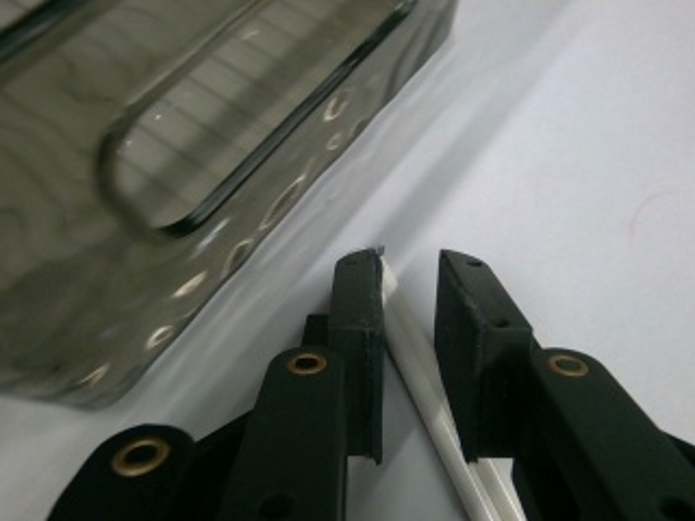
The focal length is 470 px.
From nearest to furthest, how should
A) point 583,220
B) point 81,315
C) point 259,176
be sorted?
1. point 81,315
2. point 259,176
3. point 583,220

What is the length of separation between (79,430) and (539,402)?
9.6cm

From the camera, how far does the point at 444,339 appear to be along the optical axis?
89mm

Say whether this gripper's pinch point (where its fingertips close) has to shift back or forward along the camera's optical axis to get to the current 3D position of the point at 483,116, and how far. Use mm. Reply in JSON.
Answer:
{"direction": "forward", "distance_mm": 25}

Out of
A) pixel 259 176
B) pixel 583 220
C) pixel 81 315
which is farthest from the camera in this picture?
pixel 583 220

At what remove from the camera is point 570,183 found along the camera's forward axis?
129 mm

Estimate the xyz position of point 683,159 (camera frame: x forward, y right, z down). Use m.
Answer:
(0.133, 0.098, -0.030)

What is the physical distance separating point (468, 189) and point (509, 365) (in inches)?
2.70

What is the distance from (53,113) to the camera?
13.6cm

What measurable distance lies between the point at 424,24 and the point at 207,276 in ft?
0.287

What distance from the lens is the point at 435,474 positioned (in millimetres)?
98

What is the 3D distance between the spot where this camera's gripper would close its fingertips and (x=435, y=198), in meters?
0.030

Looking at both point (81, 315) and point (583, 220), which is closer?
point (81, 315)

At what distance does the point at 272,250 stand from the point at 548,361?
74mm

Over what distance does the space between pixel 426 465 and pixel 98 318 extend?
0.071 m

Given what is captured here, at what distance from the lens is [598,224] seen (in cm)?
12.5

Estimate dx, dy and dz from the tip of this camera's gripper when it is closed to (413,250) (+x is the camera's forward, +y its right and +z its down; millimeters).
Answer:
(8, 3, -10)

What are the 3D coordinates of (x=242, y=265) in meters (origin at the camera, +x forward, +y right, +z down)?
(0.117, -0.026, 0.001)

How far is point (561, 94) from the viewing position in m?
0.142

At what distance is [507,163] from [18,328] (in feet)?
0.385

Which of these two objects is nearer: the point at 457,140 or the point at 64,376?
the point at 64,376

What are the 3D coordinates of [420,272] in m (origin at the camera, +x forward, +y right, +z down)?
(0.113, 0.018, 0.003)

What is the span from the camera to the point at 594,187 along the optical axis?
0.129 meters

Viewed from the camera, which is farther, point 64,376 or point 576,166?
point 576,166

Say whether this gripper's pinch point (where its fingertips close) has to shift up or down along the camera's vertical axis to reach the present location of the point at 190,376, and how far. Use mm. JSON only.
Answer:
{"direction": "down", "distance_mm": 19}

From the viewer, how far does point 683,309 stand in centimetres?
11.5

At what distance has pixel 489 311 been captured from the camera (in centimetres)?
7.3
